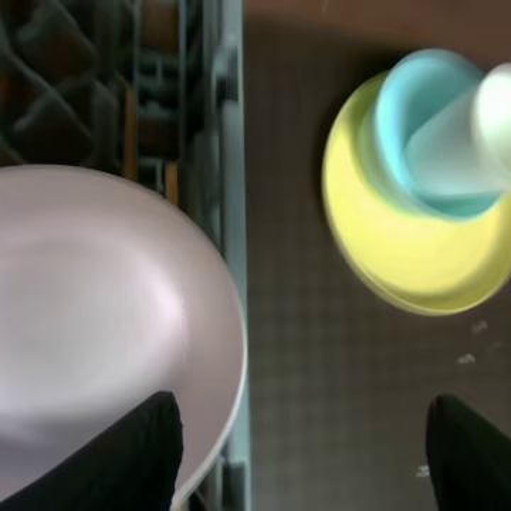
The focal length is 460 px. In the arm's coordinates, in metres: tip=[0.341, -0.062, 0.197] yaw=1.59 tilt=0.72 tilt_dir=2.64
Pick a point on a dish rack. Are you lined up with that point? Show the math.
Dish rack: pixel (122, 66)
Going straight down, the gripper lands at: (163, 358)
Error right in the picture ≈ -0.035 m
Error up in the picture ≈ 0.176 m
Picture right, in the arm's axes = (cos(yaw), sin(yaw)) = (cos(1.59), sin(1.59)) = (-0.019, 1.000)
Picture up, in the arm's axes = (-sin(yaw), cos(yaw)) = (-1.000, -0.019)
Move = error right × picture right + error up × picture up = -0.035 × (-0.019, 1.000) + 0.176 × (-1.000, -0.019) = (-0.175, -0.038) m
Goal = tip + move = (0.341, -0.062) + (-0.175, -0.038) = (0.166, -0.100) m
Distance to move = √((-0.175)² + (-0.038)²) = 0.179 m
Lined up (within 0.02 m)? 0.179 ≥ 0.02, so no
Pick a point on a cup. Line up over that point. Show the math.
Cup: pixel (486, 149)
Going straight down, the gripper lands at: (163, 358)
Error right in the picture ≈ 0.170 m
Error up in the picture ≈ 0.126 m
Picture right, in the arm's axes = (cos(yaw), sin(yaw)) = (cos(1.59), sin(1.59)) = (-0.019, 1.000)
Picture up, in the arm's axes = (-sin(yaw), cos(yaw)) = (-1.000, -0.019)
Move = error right × picture right + error up × picture up = 0.170 × (-0.019, 1.000) + 0.126 × (-1.000, -0.019) = (-0.129, 0.168) m
Goal = tip + move = (0.341, -0.062) + (-0.129, 0.168) = (0.212, 0.106) m
Distance to move = √((-0.129)² + 0.168²) = 0.212 m
Lined up already (within 0.02 m)? 0.212 ≥ 0.02, so no
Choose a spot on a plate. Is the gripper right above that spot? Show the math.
Plate: pixel (432, 261)
Going straight down, the gripper lands at: (163, 358)
Error right in the picture ≈ 0.199 m
Error up in the picture ≈ 0.070 m
Picture right, in the arm's axes = (cos(yaw), sin(yaw)) = (cos(1.59), sin(1.59)) = (-0.019, 1.000)
Picture up, in the arm's axes = (-sin(yaw), cos(yaw)) = (-1.000, -0.019)
Move = error right × picture right + error up × picture up = 0.199 × (-0.019, 1.000) + 0.070 × (-1.000, -0.019) = (-0.074, 0.198) m
Goal = tip + move = (0.341, -0.062) + (-0.074, 0.198) = (0.267, 0.136) m
Distance to move = √((-0.074)² + 0.198²) = 0.211 m
Lined up (within 0.02 m)? 0.211 ≥ 0.02, so no
